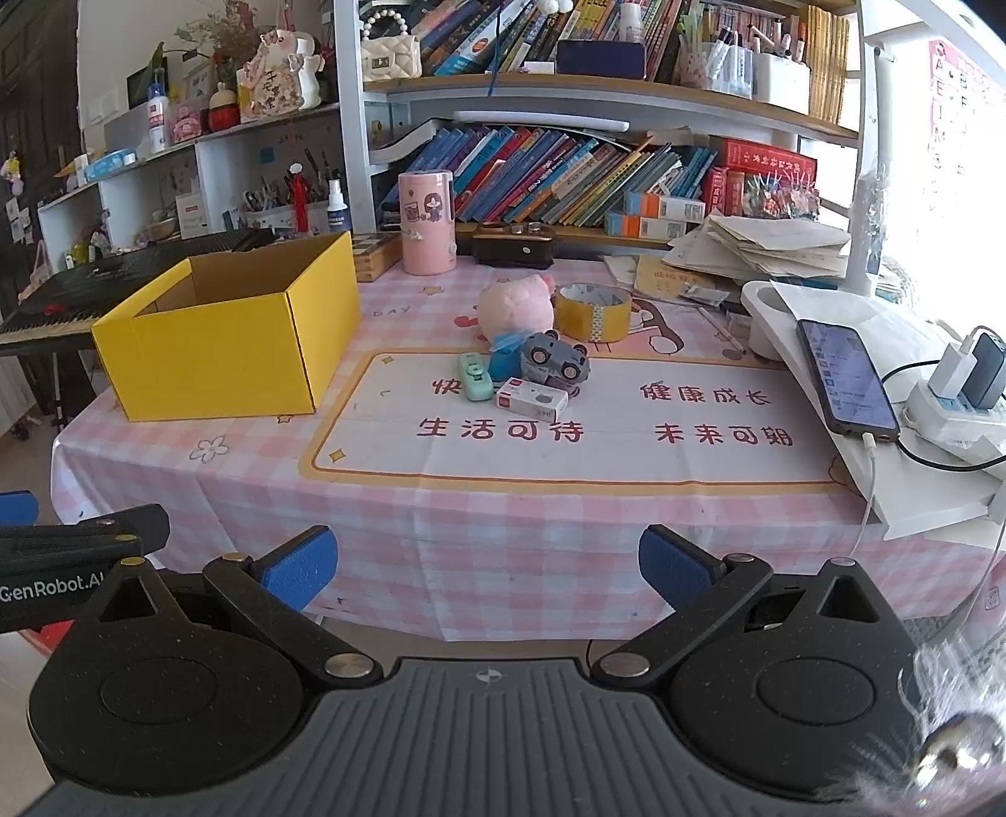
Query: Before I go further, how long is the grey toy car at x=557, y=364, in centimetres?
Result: 6.2 centimetres
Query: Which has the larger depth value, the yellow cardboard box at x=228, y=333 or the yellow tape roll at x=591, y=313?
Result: the yellow tape roll
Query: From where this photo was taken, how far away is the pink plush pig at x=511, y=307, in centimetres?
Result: 43.8 centimetres
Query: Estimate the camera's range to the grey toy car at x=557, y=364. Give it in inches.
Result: 15.7 inches
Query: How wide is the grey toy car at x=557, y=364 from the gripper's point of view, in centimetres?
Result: 4.3 centimetres
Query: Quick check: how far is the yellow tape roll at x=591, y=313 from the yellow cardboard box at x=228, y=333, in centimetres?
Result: 36.2 centimetres
